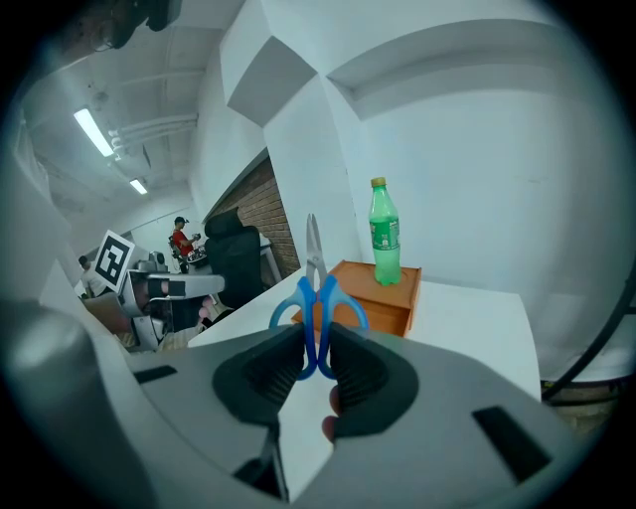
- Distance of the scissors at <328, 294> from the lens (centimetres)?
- 11.3 cm
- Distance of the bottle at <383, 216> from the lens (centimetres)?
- 27.2 cm
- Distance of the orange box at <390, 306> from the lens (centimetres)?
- 28.5 cm
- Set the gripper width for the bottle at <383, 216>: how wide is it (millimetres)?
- 56 mm
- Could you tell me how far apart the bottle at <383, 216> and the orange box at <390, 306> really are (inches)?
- 7.3 in
